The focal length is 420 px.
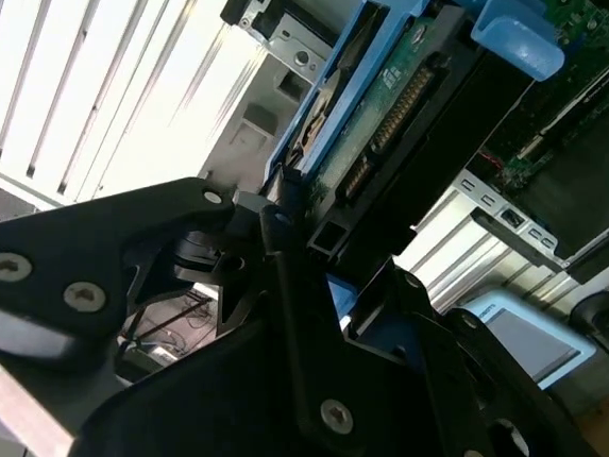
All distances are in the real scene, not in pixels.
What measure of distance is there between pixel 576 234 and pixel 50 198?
0.588 metres

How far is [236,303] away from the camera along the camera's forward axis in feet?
0.346

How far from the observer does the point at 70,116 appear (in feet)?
1.560

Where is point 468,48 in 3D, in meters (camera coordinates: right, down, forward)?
(0.037, -0.041, 0.096)

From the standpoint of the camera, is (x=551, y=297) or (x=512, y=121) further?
(x=551, y=297)

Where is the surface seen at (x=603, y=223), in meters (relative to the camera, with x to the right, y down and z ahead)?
(0.248, -0.004, 0.352)

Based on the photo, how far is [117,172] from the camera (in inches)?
20.15

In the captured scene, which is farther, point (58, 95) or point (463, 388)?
point (58, 95)

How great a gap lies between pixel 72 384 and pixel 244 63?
428mm

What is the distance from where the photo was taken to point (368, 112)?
0.126 m

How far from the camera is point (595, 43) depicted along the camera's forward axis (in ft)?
1.277

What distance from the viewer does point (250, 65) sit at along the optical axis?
0.444 meters

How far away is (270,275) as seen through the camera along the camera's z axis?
0.094 meters

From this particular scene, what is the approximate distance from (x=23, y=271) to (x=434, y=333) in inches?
3.30

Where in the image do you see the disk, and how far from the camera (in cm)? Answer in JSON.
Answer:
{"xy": [385, 99], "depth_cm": 11.6}

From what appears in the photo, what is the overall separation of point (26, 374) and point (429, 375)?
7.1cm

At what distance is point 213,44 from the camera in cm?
43.3

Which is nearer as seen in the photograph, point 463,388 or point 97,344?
point 97,344
